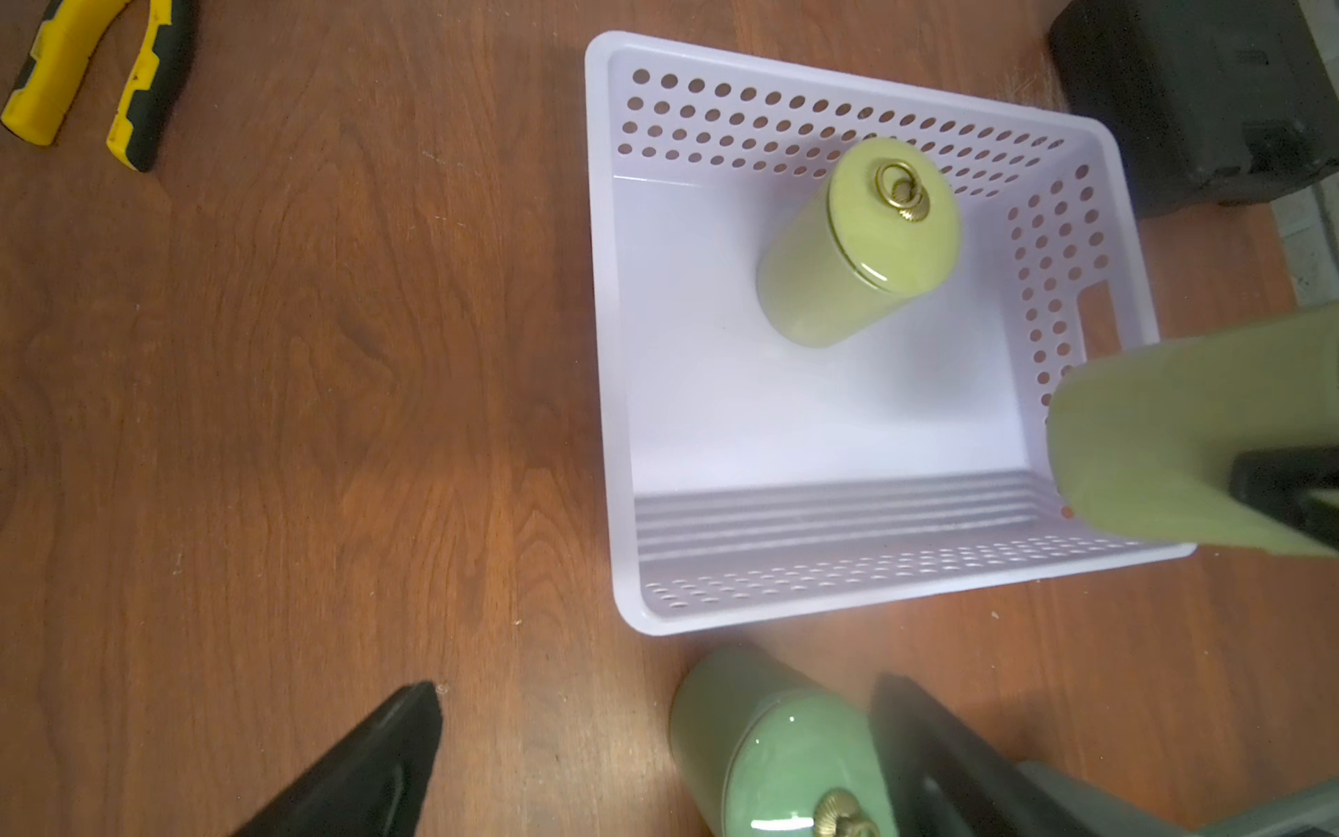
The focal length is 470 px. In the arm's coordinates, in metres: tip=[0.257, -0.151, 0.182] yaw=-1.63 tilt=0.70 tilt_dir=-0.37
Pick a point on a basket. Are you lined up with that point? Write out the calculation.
Basket: at (834, 478)
Going straight down, the gripper lands at: (582, 587)
Gap right in the picture ~ 0.161 m
Gap up in the picture ~ 0.059 m
Picture right, in the arm's axes = (cos(yaw), sin(yaw)) = (cos(-1.63), sin(-1.63)) = (-0.059, -0.998)
Picture up, in the arm's axes = (-sin(yaw), cos(yaw)) = (0.998, -0.059)
Move = gap right * picture right + gap up * picture up = 0.161 * (-0.059, -0.998) + 0.059 * (0.998, -0.059) = (0.049, -0.164) m
Target = tip + move = (0.257, -0.151) + (0.049, -0.164) = (0.306, -0.315) m
Length of the move = sqrt(0.049**2 + (-0.164)**2) = 0.171 m
Lined up (within 0.02 m)? 0.171 >= 0.02, so no
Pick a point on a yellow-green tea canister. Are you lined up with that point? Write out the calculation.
Yellow-green tea canister: at (867, 248)
Going straight down, the gripper lands at: (582, 587)
Gap right in the picture ~ 0.128 m
Gap up in the picture ~ 0.158 m
Picture right, in the arm's axes = (cos(yaw), sin(yaw)) = (cos(-1.63), sin(-1.63)) = (-0.059, -0.998)
Picture up, in the arm's axes = (-sin(yaw), cos(yaw)) = (0.998, -0.059)
Move = gap right * picture right + gap up * picture up = 0.128 * (-0.059, -0.998) + 0.158 * (0.998, -0.059) = (0.150, -0.137) m
Target = tip + move = (0.257, -0.151) + (0.150, -0.137) = (0.407, -0.288) m
Length of the move = sqrt(0.150**2 + (-0.137)**2) = 0.203 m
Lined up (within 0.02 m)? 0.203 >= 0.02, so no
